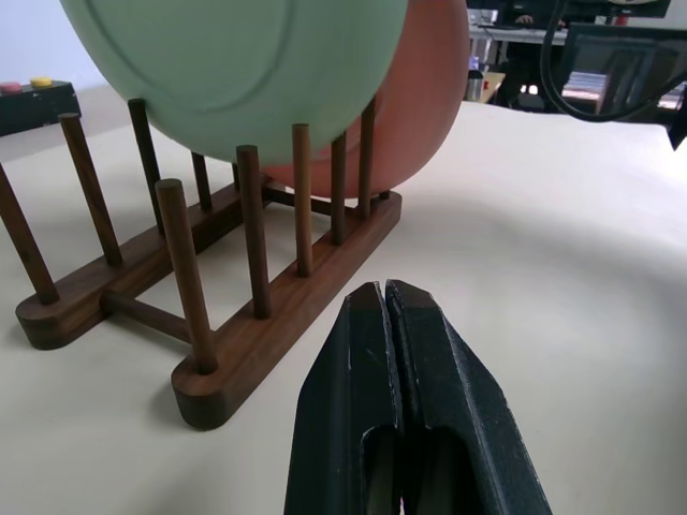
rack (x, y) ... (x=268, y=323)
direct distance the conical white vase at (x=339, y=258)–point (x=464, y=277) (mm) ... conical white vase not visible
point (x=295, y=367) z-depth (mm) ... 199
